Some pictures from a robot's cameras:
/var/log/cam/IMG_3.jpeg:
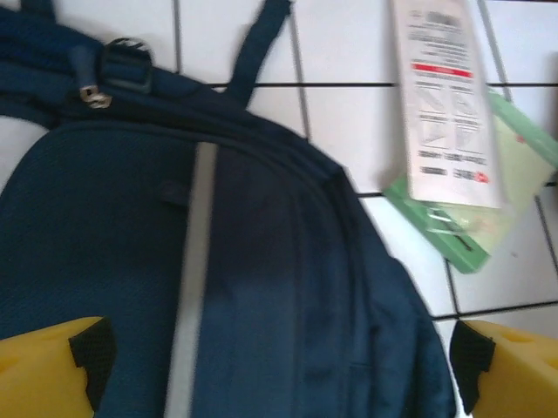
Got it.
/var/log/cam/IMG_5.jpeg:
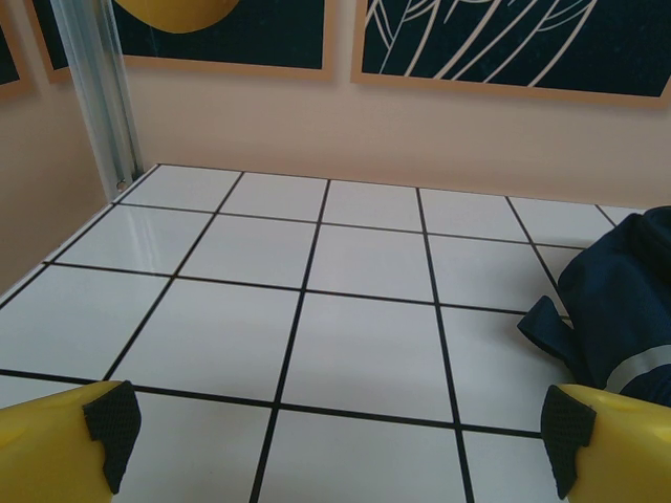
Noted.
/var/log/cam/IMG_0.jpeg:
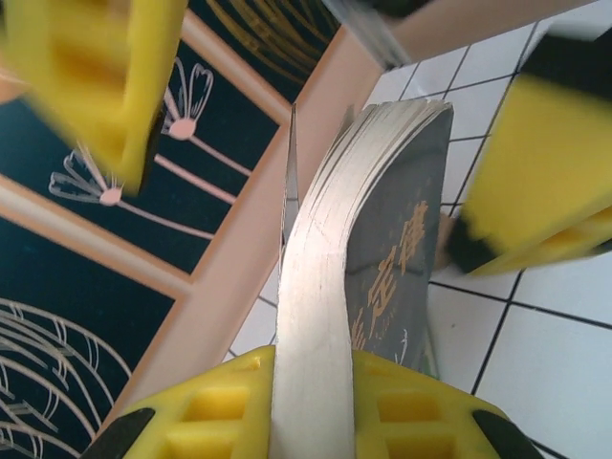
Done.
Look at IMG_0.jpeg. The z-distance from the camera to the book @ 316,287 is 7.9 cm.
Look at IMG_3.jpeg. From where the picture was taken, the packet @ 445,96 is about 28.5 cm away.
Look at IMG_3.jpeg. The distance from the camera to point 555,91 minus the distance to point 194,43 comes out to 4.7 cm.
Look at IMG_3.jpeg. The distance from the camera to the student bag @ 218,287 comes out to 16.3 cm.
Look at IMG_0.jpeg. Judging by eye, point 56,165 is 50.7 cm from the camera.
